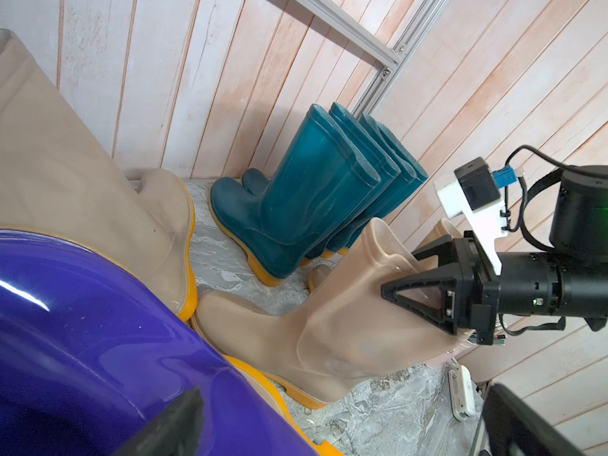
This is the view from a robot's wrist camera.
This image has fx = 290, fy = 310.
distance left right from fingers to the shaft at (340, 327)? Roughly 0.4 cm left for the shaft at (340, 327).
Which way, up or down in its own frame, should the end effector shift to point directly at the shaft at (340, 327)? It's down in the gripper's frame.
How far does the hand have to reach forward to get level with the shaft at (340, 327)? Approximately 17.2 cm.
